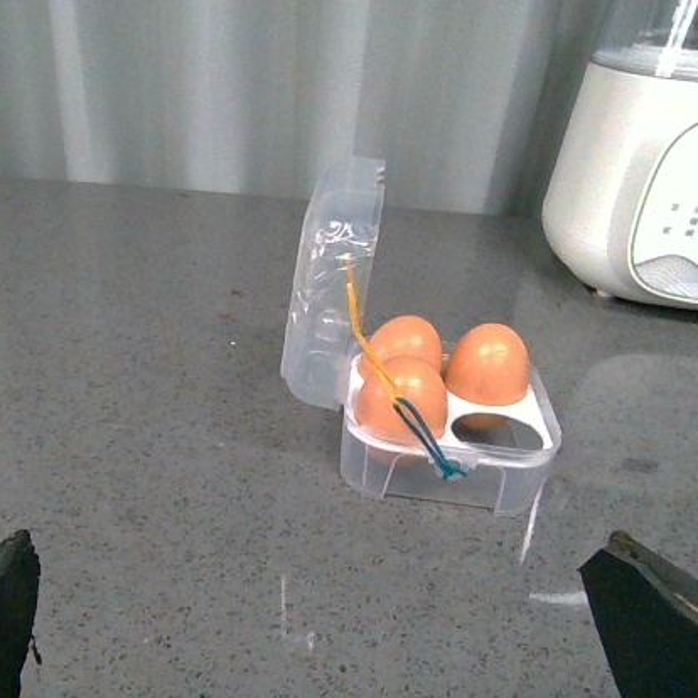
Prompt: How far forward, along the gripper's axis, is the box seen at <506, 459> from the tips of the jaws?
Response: About 17.0 cm.

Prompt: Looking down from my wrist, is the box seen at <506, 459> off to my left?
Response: no

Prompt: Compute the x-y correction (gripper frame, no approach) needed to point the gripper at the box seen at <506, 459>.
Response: Right 10.4 cm and down 9.6 cm.

